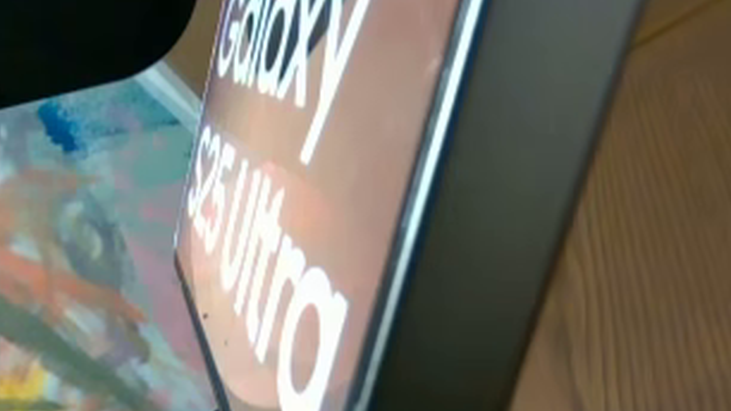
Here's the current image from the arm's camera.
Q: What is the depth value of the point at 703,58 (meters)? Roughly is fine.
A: That's 0.62m.
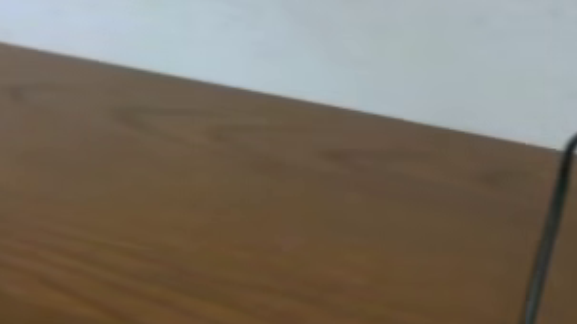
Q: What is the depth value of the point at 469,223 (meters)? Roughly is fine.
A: That's 0.44m.
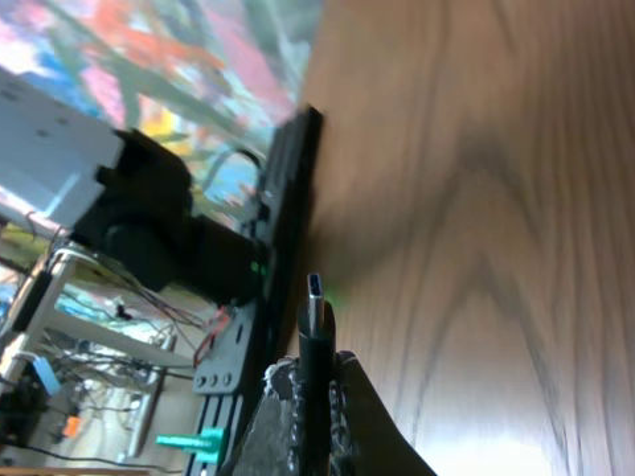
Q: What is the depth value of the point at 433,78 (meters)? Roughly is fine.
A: That's 0.35m.
